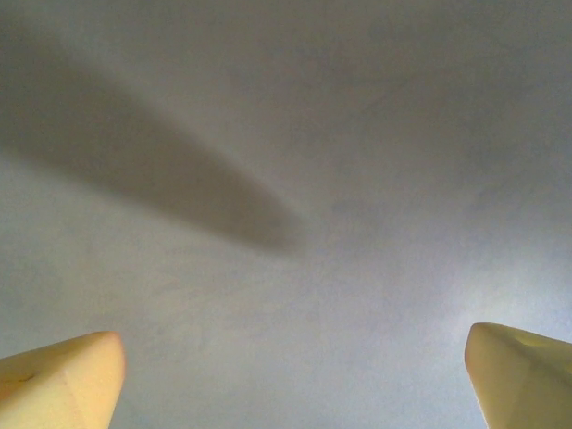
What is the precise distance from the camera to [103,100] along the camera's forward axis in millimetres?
77

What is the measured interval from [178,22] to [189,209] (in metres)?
0.041

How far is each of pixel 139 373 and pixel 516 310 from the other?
0.115 m

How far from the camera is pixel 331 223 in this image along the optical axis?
0.090 metres

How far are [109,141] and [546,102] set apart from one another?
9.7cm

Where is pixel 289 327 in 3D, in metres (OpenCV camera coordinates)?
(0.001, 0.033, 0.105)

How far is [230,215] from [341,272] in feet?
0.109

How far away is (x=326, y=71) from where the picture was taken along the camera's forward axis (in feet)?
0.245

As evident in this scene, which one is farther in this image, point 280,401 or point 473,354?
point 280,401

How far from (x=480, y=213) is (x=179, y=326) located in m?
0.087

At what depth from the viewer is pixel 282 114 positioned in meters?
0.078

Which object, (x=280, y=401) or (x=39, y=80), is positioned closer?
(x=39, y=80)

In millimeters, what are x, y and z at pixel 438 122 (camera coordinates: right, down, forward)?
(34, -20, 79)

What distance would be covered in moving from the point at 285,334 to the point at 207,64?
0.246 ft

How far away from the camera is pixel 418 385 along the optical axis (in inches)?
4.53

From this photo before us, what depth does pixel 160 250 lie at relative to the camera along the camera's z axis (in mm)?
94

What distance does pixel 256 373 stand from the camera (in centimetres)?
11.3

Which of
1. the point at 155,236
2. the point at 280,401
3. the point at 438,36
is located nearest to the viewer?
the point at 438,36

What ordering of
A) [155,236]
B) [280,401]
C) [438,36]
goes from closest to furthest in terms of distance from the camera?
[438,36], [155,236], [280,401]

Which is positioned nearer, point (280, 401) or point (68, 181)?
point (68, 181)

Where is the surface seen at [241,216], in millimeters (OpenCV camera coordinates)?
(-11, 0, 89)

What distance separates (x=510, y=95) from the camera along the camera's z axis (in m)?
0.076

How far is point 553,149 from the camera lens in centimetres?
8.1
